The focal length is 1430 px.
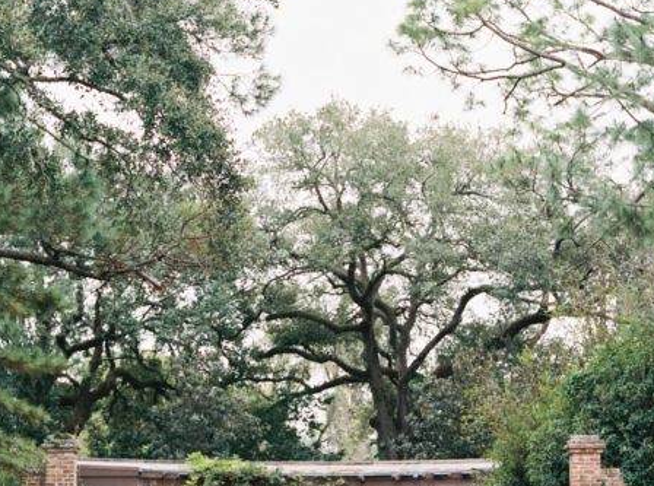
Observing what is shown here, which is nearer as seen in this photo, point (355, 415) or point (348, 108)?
point (348, 108)

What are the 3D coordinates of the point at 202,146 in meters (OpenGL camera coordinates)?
(-1.81, 1.40, -20.80)

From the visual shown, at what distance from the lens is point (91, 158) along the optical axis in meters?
22.8

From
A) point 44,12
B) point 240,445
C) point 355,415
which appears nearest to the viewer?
point 44,12

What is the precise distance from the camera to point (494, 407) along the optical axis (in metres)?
29.2

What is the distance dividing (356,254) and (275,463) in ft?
19.9

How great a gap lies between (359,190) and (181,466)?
30.1 feet

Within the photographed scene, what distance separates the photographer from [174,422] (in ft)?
116

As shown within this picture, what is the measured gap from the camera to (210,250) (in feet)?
77.5

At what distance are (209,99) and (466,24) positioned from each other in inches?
221

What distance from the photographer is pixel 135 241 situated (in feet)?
80.6

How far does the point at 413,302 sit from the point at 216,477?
8.85 m

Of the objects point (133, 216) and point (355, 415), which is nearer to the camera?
point (133, 216)

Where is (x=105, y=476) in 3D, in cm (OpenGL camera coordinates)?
(-458, -484, -2969)

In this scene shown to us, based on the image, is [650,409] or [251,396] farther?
[251,396]

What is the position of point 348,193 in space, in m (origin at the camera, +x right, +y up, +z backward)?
(0.56, 1.31, -37.83)

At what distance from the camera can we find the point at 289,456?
40672mm

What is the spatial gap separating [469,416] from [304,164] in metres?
8.30

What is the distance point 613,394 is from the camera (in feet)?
79.0

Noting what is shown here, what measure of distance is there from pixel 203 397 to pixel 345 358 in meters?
6.61

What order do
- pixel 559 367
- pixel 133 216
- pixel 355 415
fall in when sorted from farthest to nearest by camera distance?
pixel 355 415, pixel 559 367, pixel 133 216

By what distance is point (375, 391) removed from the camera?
3807 cm

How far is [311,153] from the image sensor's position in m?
37.2
